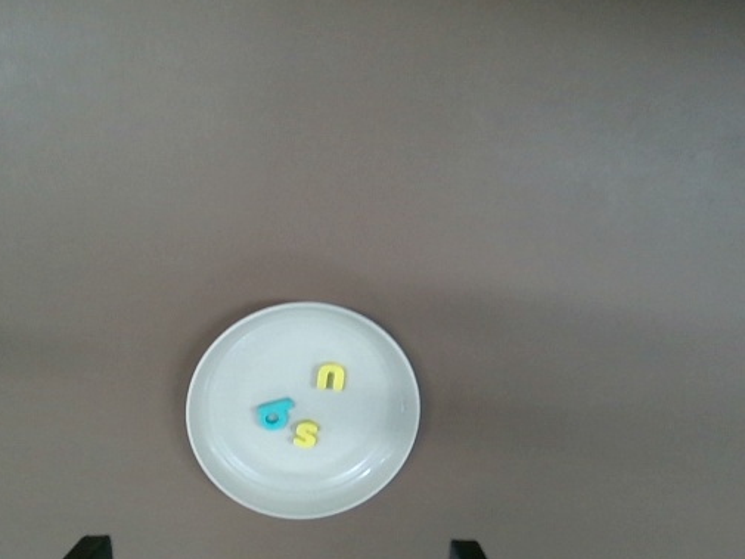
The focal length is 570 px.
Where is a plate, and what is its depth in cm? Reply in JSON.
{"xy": [301, 404], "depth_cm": 50.3}
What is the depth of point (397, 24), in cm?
42.5
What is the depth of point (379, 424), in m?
0.509
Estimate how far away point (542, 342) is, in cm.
50.6
